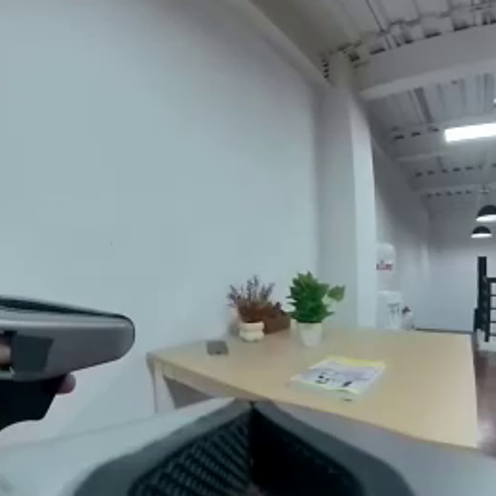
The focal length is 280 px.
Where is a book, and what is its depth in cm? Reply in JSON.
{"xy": [339, 381], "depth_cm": 69.7}
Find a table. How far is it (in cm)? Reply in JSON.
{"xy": [424, 398], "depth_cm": 57.1}
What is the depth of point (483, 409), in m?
1.668
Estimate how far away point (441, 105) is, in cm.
290.3
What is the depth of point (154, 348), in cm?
103.2
